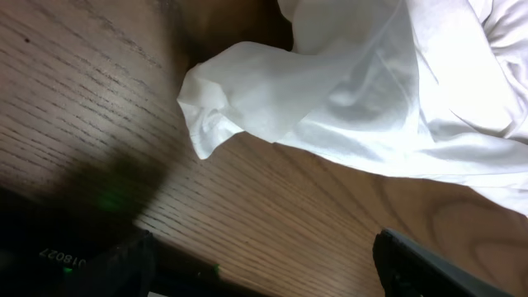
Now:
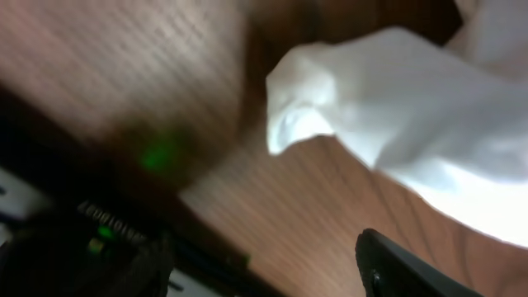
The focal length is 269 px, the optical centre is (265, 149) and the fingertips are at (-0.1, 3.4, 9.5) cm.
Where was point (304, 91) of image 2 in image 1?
[206, 101]
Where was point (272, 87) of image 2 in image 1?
[183, 106]
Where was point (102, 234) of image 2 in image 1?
[68, 274]
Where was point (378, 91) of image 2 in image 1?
[249, 85]
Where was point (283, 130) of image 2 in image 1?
[204, 137]
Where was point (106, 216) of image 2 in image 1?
[69, 257]
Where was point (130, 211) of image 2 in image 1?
[92, 249]
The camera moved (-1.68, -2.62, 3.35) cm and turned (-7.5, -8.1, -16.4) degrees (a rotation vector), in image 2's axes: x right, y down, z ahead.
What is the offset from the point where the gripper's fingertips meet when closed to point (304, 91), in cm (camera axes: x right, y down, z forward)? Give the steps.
Match in image 1: (206, 101)
Lens distortion: small
Corrected for the turn = (206, 101) rotated by (7.5, 8.1, 16.4) degrees = (264, 55)
Disparity in x = 264 - 304 = -40 px
Pixels from centre = 264 - 265 = -1 px
Depth = (focal length * move right - pixels from centre * move ahead) / disparity = (269 * (-1.68) - (-1) * 3.35) / (-40) = (-451.92 - (-3.35)) / (-40) = -448.57 / (-40) = 11.2 cm
Right of the camera = (x - centre x) * depth / focal length = (304 - 265) * 11.2 / 269 = 1.6 cm
Down from the camera = (y - centre y) * depth / focal length = (91 - 149) * 11.2 / 269 = -2.4 cm
From the fingertips = (right, down, depth) - fingertips = (1.6, -2.4, 11.2) - (-0.1, 3.4, 9.5) = (1.7, -5.8, 1.7) cm
If I closed now, would that point be between the fingertips? no
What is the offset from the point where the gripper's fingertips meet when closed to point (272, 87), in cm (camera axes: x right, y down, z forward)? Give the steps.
Match in image 1: (183, 106)
Lens distortion: small
Corrected for the turn = (183, 106) rotated by (7.5, 8.1, 16.4) degrees = (241, 55)
Disparity in y = 55 - 87 = -32 px
Pixels from centre = 55 - 149 = -94 px
Depth = (focal length * move down - pixels from centre * move ahead) / disparity = (269 * (-2.62) - (-94) * 3.35) / (-32) = (-704.78 - (-314.9)) / (-32) = -389.88 / (-32) = 12.2 cm
Right of the camera = (x - centre x) * depth / focal length = (272 - 265) * 12.2 / 269 = 0.3 cm
Down from the camera = (y - centre y) * depth / focal length = (87 - 149) * 12.2 / 269 = -2.8 cm
From the fingertips = (right, down, depth) - fingertips = (0.3, -2.8, 12.2) - (-0.1, 3.4, 9.5) = (0.4, -6.2, 2.7) cm
If I closed now, would that point be between the fingertips? no
